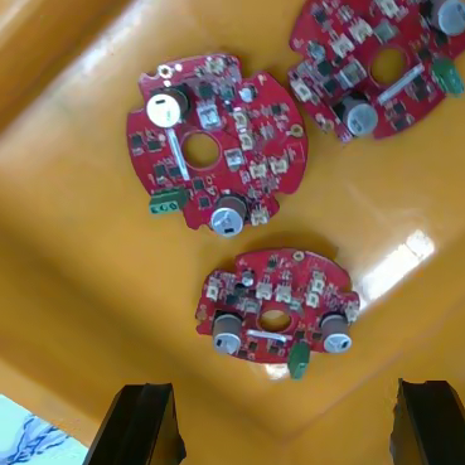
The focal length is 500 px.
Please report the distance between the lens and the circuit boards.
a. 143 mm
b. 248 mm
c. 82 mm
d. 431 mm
b. 248 mm
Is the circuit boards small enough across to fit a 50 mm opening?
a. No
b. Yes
a. No
